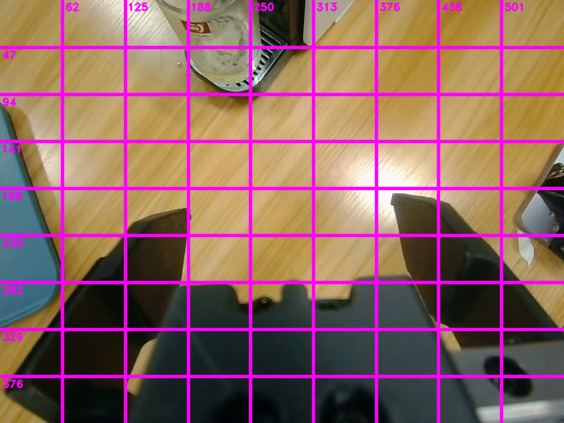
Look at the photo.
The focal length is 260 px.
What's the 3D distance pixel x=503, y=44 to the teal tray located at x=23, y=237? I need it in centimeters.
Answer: 55.0
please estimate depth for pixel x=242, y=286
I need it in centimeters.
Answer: 26.4
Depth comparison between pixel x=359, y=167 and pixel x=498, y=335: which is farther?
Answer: pixel x=359, y=167
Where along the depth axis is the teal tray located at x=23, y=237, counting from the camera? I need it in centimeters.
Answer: 26.2
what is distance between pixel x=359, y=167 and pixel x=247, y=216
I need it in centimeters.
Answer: 12.6
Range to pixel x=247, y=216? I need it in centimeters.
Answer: 26.7
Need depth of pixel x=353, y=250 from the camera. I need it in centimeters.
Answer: 26.6
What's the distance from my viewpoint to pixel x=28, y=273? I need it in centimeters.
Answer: 26.0
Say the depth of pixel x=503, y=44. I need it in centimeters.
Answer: 27.7
